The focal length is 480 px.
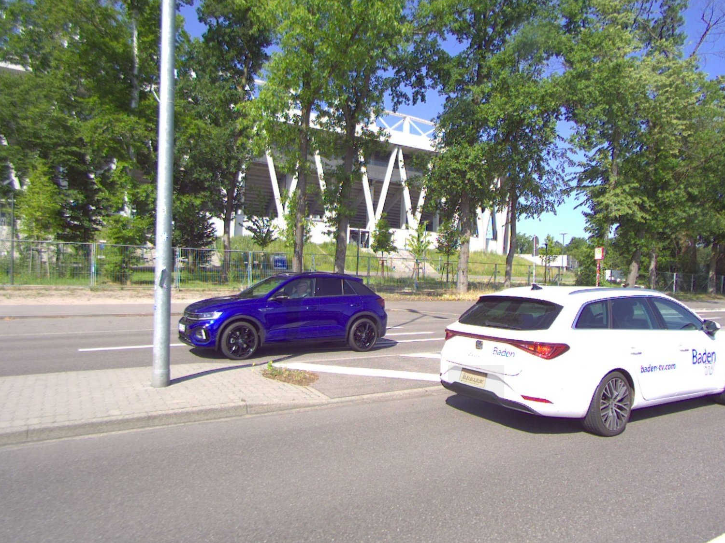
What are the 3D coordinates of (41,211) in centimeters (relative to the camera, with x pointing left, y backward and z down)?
(1771, -2576, -321)

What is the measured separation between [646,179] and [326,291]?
1274 inches

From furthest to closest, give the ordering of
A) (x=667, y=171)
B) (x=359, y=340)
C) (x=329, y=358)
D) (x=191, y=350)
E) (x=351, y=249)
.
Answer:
(x=351, y=249) > (x=667, y=171) > (x=359, y=340) > (x=191, y=350) > (x=329, y=358)

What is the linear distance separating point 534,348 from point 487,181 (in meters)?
25.9

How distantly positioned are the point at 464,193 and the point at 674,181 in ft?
47.8

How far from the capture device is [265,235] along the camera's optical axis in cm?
3564

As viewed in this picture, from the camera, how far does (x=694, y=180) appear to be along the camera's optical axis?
3587 centimetres

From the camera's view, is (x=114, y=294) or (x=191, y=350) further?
(x=114, y=294)

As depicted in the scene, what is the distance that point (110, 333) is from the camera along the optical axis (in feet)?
36.0

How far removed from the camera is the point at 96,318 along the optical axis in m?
13.2

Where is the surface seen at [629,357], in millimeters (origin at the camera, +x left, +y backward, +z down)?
(-2707, -4921, 841)

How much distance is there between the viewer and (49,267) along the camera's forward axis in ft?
92.9

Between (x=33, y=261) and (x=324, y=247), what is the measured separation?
43003mm

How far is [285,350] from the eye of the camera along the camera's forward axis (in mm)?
9040

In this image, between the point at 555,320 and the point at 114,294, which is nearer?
the point at 555,320

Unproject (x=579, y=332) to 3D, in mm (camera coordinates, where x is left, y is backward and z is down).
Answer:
(-2093, -4660, 572)

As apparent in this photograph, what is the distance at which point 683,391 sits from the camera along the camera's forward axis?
5.58m

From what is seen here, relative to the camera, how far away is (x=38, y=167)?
25.4 meters

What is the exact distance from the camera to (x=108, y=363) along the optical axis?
7461mm

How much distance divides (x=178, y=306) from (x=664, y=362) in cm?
1432

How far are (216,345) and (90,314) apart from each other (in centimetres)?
639

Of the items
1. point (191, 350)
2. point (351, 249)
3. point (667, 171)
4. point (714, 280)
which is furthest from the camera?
point (351, 249)

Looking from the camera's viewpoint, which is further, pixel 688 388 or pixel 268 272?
pixel 268 272
